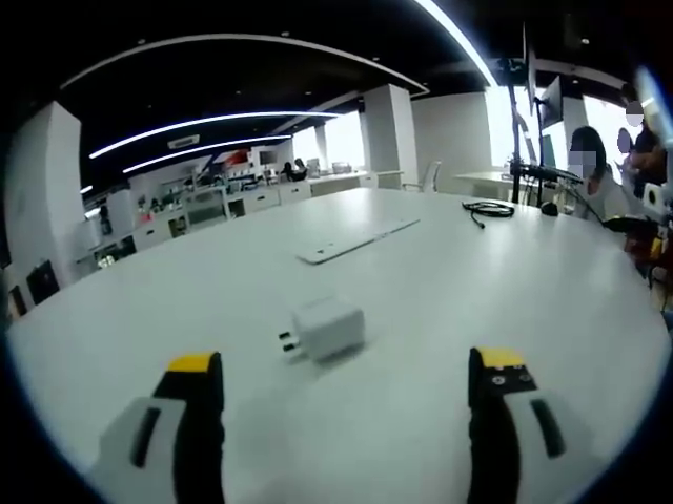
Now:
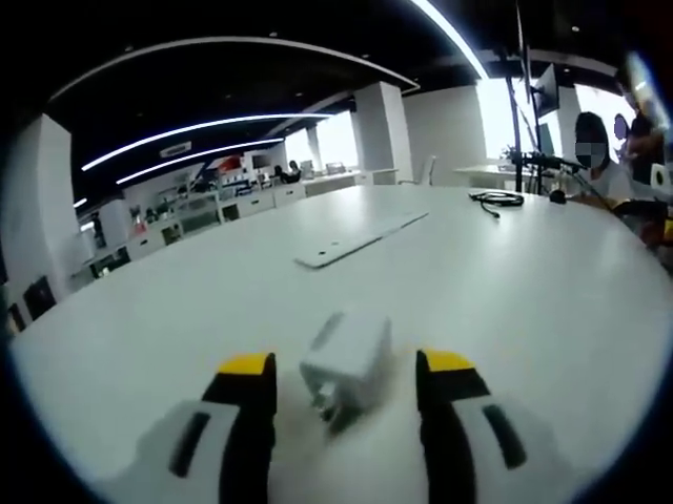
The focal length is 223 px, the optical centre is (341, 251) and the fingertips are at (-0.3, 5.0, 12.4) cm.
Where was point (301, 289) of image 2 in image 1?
[300, 280]
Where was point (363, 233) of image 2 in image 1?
[358, 235]
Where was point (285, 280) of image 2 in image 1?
[283, 275]
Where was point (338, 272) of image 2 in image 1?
[332, 268]
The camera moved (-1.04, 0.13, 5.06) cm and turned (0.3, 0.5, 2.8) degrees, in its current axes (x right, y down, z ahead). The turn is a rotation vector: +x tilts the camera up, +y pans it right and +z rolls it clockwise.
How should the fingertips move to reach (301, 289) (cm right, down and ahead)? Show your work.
Same point in image 1: (300, 280)
Lens distortion: small
Without the rotation = (300, 280) rotated by (-0.3, -0.5, -2.8) degrees = (299, 283)
Parallax in y = 283 - 289 = -6 px, too small to triangulate
Estimated depth: about 23.1 cm
Right of the camera: about -4.3 cm
Down from the camera: about 4.0 cm
Offset = (right, down, depth) - fingertips = (-4.3, 4.0, 23.1) - (-0.3, 5.0, 12.4) = (-4.0, -1.0, 10.7) cm
Between the fingers? no
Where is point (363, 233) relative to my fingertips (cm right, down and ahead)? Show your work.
Same point in image 1: (358, 235)
Lens distortion: small
Without the rotation = (358, 235) rotated by (-0.3, -0.5, -2.8) degrees = (355, 235)
Parallax in x = 355 - 363 = -8 px, too small to triangulate
Estimated depth: about 36.7 cm
Right of the camera = (x - centre x) * depth / focal length = (363 - 341) * 36.7 / 223 = 3.6 cm
Down from the camera = (y - centre y) * depth / focal length = (233 - 251) * 36.7 / 223 = -3.0 cm
Offset = (right, down, depth) - fingertips = (3.6, -3.0, 36.7) - (-0.3, 5.0, 12.4) = (3.9, -8.0, 24.3) cm
Between the fingers? no
